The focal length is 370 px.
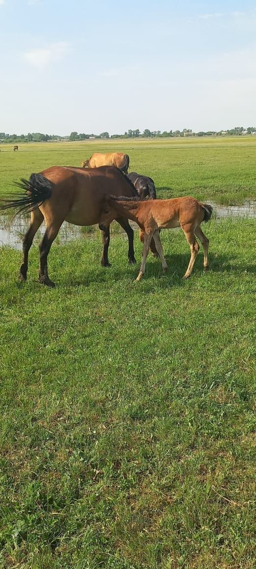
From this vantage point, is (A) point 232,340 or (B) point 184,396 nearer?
(B) point 184,396

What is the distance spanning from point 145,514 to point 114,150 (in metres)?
53.6

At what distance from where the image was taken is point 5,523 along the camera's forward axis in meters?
2.50

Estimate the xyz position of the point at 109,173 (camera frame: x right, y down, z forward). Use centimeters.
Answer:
(-38, -230, 759)

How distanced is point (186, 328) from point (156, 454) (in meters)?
2.23

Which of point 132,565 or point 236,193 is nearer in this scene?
point 132,565

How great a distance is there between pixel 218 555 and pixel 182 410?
4.47 feet

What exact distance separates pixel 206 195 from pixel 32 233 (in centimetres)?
1035

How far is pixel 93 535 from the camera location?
2391 mm

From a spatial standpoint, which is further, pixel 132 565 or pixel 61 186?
pixel 61 186

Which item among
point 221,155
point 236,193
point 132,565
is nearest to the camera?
point 132,565

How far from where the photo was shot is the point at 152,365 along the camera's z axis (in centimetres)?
418

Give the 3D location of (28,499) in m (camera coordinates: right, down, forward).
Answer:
(-0.71, 1.54, 2.63)

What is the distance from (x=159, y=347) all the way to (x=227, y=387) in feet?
3.37

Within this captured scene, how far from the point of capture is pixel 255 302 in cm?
577

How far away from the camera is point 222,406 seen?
353cm

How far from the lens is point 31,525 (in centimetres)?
247

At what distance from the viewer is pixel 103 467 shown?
9.50 ft

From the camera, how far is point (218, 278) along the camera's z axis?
6.77 metres

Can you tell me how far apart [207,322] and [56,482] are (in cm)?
306

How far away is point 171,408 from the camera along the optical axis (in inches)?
140

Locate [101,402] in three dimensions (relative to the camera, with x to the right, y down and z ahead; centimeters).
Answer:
(-26, 117, 365)

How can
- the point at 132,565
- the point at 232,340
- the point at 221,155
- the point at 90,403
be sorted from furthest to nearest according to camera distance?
the point at 221,155 > the point at 232,340 > the point at 90,403 > the point at 132,565
